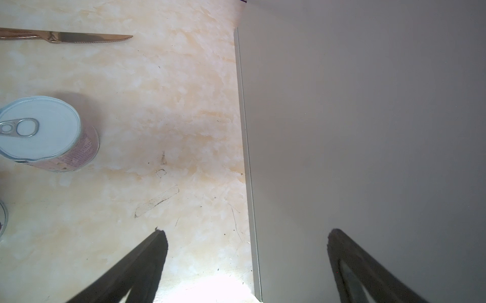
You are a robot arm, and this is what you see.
To be in line with the knife at (65, 36), the fingertips should slide 29.5 centimeters left.
The along-axis distance from the fingertips to the knife at (65, 36) works out to 26.9 centimeters.
In the wrist camera image, the vertical offset of the knife at (65, 36) from the gripper's pointing line is 11.1 centimeters up.
